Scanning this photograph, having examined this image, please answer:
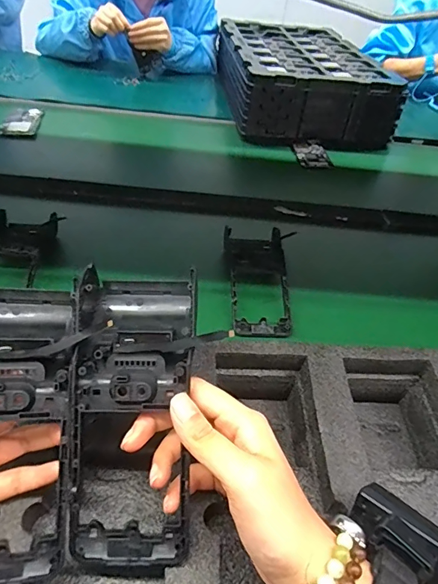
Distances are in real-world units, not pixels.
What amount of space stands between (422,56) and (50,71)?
3.182 feet

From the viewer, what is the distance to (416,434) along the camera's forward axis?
0.402m

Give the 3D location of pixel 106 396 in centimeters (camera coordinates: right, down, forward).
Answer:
(-7.0, 6.6, 27.1)

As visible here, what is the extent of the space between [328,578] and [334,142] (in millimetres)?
858

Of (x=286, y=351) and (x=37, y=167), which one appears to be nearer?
(x=286, y=351)

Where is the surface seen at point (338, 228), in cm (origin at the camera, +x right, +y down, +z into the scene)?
(19.3, -10.2, 69.6)

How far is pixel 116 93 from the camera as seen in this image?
1046 mm

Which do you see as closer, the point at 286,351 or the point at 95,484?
the point at 95,484

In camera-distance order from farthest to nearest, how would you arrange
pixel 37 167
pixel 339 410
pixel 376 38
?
pixel 376 38
pixel 37 167
pixel 339 410

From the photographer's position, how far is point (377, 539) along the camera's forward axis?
250mm

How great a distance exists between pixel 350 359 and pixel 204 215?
0.378 meters

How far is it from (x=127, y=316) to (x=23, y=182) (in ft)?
1.640

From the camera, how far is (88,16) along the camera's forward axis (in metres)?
1.043

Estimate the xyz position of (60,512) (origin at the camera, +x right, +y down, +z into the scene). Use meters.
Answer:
(-0.094, 0.131, 0.257)

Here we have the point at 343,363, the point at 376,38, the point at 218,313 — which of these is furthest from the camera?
the point at 376,38

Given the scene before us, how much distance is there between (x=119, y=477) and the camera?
322 millimetres

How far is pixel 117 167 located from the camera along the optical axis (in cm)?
85.8

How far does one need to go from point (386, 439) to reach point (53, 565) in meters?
0.303

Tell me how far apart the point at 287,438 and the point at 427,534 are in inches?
6.46

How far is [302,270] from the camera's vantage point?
2.295 ft

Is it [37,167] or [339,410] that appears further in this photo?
[37,167]

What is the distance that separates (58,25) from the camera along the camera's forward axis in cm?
105.6

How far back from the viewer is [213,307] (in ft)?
1.819
